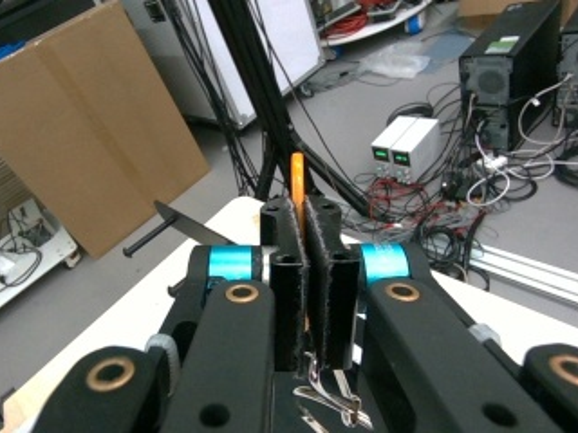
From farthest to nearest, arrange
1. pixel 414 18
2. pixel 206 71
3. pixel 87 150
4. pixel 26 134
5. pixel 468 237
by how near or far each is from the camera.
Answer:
pixel 414 18 > pixel 87 150 > pixel 26 134 > pixel 468 237 > pixel 206 71

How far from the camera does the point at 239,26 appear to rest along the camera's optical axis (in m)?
1.144

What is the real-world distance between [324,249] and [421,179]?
145.1cm

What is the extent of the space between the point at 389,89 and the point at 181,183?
1150mm

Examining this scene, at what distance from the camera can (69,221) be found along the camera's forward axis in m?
1.642

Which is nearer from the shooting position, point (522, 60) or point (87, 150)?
point (522, 60)

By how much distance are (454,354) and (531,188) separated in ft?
4.655

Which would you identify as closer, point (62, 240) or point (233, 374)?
point (233, 374)

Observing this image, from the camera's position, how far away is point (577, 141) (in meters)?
1.318

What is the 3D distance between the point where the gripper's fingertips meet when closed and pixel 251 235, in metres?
0.434

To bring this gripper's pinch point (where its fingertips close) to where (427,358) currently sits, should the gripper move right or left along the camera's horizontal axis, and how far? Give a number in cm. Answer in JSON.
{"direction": "right", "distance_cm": 2.0}

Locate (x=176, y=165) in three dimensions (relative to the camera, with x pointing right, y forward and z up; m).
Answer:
(-0.562, 1.907, 0.255)

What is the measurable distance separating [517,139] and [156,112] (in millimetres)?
1451

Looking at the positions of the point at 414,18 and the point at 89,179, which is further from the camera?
the point at 414,18

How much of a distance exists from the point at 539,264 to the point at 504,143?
49.7 centimetres

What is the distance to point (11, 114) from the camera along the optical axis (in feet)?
4.509

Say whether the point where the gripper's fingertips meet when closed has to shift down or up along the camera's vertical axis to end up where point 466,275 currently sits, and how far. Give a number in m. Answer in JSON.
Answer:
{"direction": "down", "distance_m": 0.156}

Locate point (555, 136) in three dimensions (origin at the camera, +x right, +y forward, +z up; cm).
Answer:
(88.6, 138.2, 26.8)

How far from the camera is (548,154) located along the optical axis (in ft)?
4.391

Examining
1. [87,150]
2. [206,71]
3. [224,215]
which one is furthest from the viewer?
[87,150]

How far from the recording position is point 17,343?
4.924ft

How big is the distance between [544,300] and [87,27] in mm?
1760

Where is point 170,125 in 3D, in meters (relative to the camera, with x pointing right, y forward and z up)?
(-0.565, 1.827, 0.434)

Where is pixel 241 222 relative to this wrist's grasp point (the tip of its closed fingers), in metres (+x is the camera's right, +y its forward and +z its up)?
(-0.072, 0.471, -0.001)

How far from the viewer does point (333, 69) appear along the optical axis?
2.430 meters

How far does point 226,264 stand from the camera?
0.086 m

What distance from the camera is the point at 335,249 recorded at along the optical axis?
8.6 centimetres
